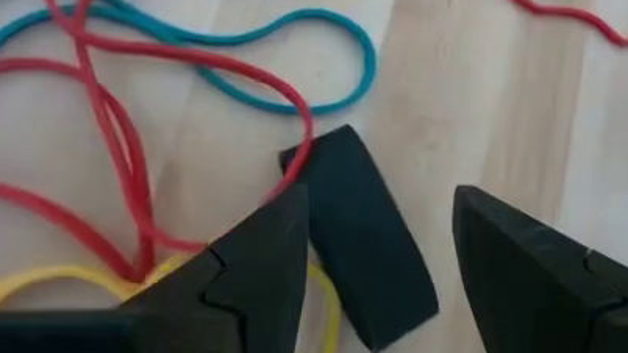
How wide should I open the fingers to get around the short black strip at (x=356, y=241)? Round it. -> 2 cm
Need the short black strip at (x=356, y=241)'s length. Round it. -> 5 cm
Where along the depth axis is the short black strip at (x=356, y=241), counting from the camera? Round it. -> 12 cm
